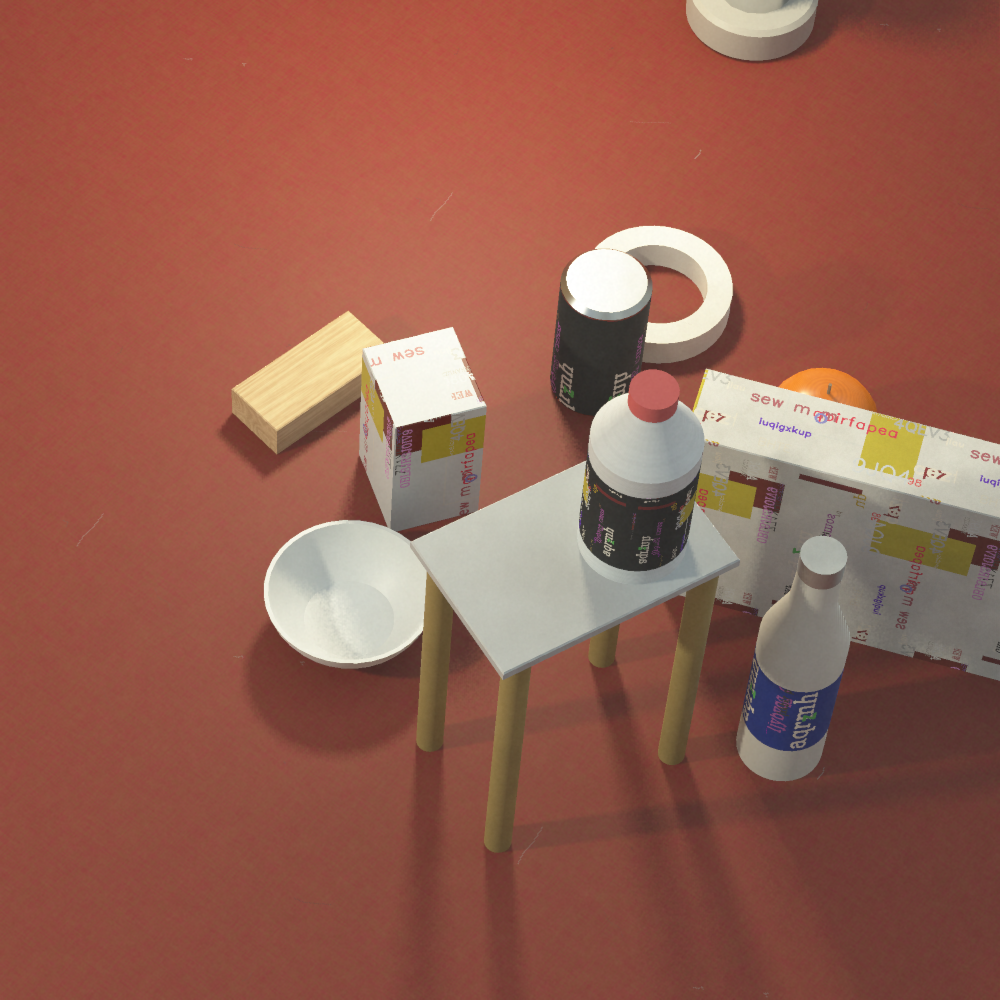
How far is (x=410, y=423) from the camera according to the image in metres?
2.272

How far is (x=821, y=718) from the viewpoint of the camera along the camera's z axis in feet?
7.265

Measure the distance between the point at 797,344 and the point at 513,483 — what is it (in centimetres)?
25.4

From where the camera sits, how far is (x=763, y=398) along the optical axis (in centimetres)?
222.7

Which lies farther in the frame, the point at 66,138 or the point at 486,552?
the point at 66,138

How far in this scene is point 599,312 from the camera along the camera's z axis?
7.689 ft

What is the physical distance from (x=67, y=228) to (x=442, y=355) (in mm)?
374

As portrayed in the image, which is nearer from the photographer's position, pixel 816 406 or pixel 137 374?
pixel 816 406

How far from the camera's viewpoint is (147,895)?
86.33 inches

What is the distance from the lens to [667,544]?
6.696ft

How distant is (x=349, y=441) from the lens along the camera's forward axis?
2.417 metres

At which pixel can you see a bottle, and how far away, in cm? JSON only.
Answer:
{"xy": [797, 669], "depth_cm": 215.6}

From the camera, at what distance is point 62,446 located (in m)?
2.401

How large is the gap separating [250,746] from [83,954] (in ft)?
0.627

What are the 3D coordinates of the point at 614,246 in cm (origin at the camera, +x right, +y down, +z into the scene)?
(8.7, -19.2, 250.6)

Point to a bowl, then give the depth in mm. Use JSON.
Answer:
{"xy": [347, 593], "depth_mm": 2335}

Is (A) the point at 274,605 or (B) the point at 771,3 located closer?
(A) the point at 274,605

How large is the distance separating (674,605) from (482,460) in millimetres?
183

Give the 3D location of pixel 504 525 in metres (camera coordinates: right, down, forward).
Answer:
(0.003, 0.016, 2.089)
